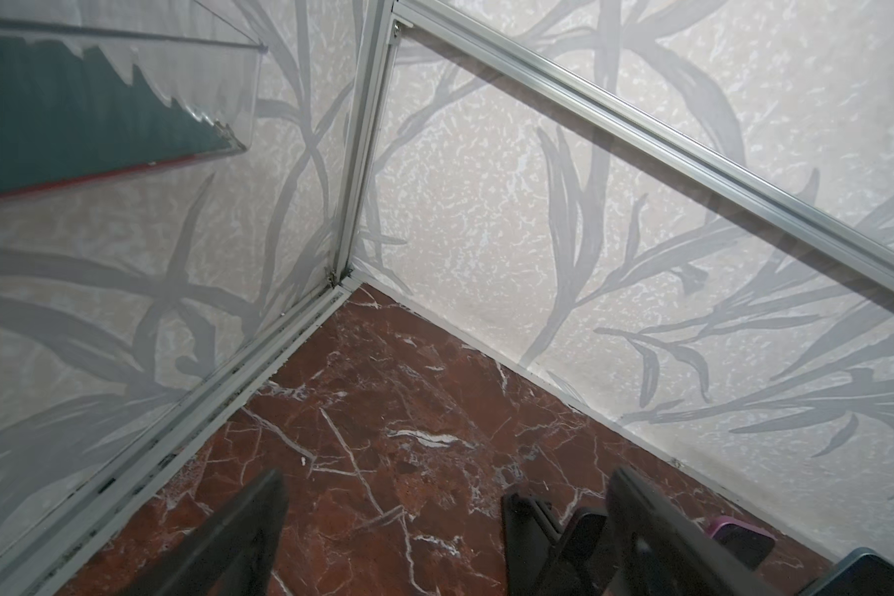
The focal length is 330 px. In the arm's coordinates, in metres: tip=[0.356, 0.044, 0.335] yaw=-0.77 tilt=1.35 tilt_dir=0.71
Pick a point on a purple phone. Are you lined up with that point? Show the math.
Purple phone: pixel (747, 541)
Going straight down, the gripper lands: below the picture
Offset right in the picture: about 0.393 m
Offset up in the picture: about 0.066 m
Picture right, in the arm's axes = (cos(yaw), sin(yaw)) = (cos(-0.77), sin(-0.77)) = (0.718, -0.696)
Picture up, in the arm's axes = (-sin(yaw), cos(yaw)) = (0.696, 0.718)
Move = offset right * picture right + offset up * picture up = 0.393 * (0.718, -0.696) + 0.066 * (0.696, 0.718) = (0.328, -0.226) m
Goal = tip + move = (0.356, 0.044) + (0.328, -0.226) = (0.684, -0.182) m
Length of the move = sqrt(0.328^2 + (-0.226)^2) = 0.398 m
Lined up (within 0.02 m)? 0.398 >= 0.02, so no
